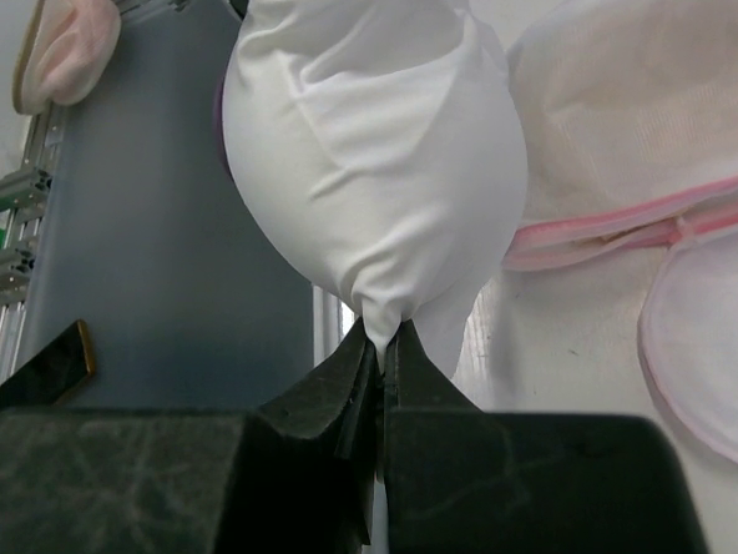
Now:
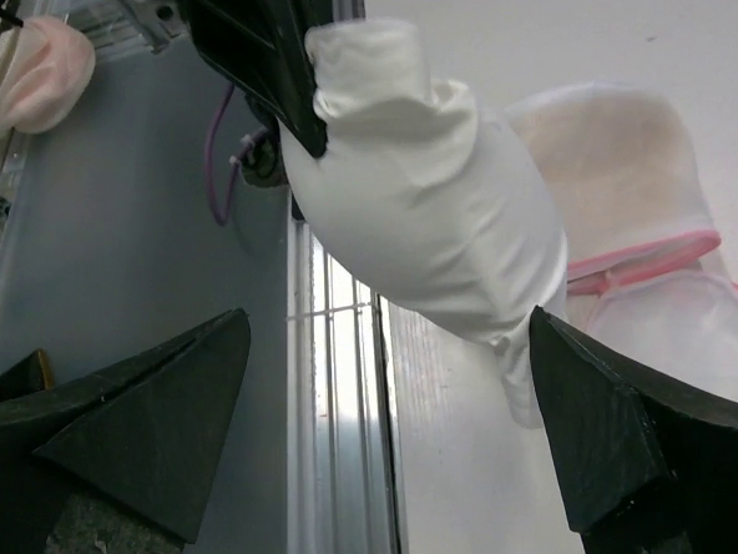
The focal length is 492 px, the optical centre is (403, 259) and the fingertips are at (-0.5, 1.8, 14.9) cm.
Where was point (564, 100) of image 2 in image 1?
out of view
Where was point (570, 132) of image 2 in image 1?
[628, 42]
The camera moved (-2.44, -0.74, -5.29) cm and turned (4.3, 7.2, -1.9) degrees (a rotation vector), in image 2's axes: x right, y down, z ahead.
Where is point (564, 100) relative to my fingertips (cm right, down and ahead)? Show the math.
Same point in image 1: out of view, so can't triangulate
Depth ≈ 34.5 cm
Right of the camera = (x - centre x) · depth / focal length = (564 - 403) · 34.5 / 492 = 11.3 cm
Down from the camera = (y - centre y) · depth / focal length = (100 - 259) · 34.5 / 492 = -11.1 cm
Offset = (right, down, depth) - fingertips = (11.3, -11.1, 34.5) - (-0.5, 1.8, 14.9) = (11.8, -12.9, 19.6) cm
Between the fingers? no
